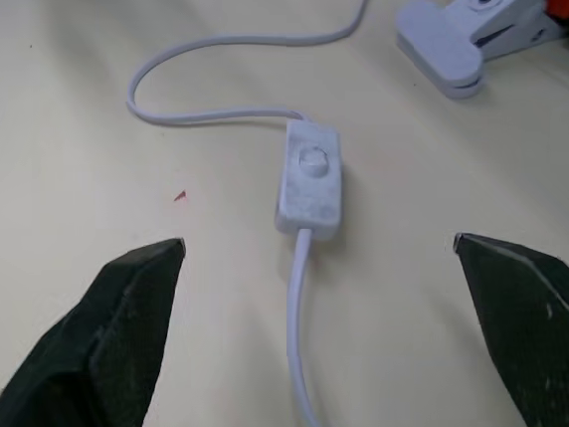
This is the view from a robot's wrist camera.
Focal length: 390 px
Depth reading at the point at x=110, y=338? ~6.2cm.
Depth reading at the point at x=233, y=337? ~15.8cm.
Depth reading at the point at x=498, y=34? ~22.5cm.
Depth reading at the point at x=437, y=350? ~15.2cm.
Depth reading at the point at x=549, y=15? ~22.6cm.
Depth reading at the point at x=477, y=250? ~9.3cm.
